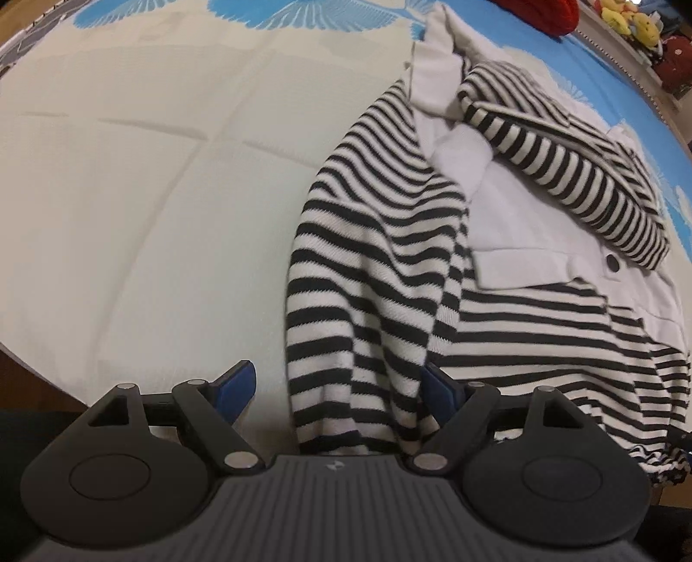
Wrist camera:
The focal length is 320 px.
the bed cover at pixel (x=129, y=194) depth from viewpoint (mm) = 191
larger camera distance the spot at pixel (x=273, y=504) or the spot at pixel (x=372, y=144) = spot at pixel (x=372, y=144)
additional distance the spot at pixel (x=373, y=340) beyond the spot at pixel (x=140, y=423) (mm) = 103
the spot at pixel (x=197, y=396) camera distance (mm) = 87
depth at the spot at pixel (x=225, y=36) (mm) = 265
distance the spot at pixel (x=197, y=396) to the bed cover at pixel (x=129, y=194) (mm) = 181
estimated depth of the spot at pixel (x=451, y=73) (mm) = 276
